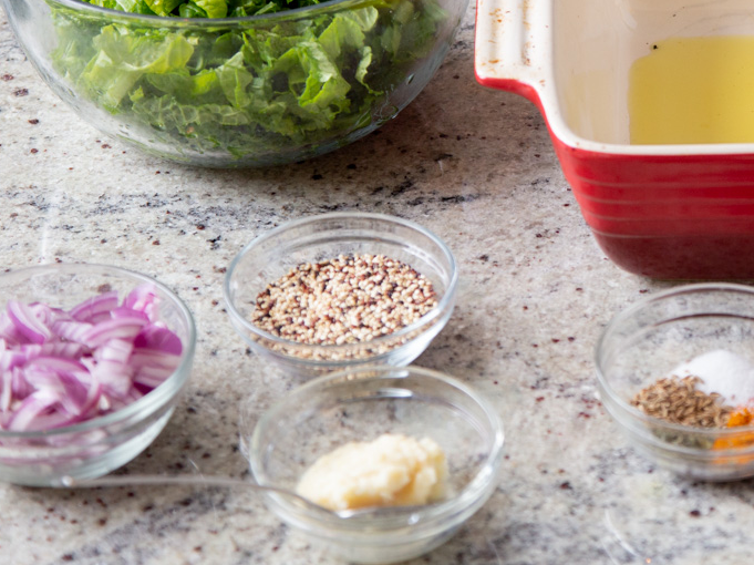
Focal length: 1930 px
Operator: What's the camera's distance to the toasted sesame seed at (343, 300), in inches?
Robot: The estimated depth of the toasted sesame seed at (343, 300) from the camera is 28.1 in.
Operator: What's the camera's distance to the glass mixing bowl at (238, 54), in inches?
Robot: The estimated depth of the glass mixing bowl at (238, 54) from the camera is 28.7 in.
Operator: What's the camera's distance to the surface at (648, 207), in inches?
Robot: The estimated depth of the surface at (648, 207) from the camera is 27.6 in.
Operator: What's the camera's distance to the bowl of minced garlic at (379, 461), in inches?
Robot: The estimated depth of the bowl of minced garlic at (379, 461) from the camera is 25.0 in.
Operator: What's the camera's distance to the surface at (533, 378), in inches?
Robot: The estimated depth of the surface at (533, 378) from the camera is 27.8 in.
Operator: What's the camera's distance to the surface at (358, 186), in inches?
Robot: The estimated depth of the surface at (358, 186) from the camera is 31.1 in.
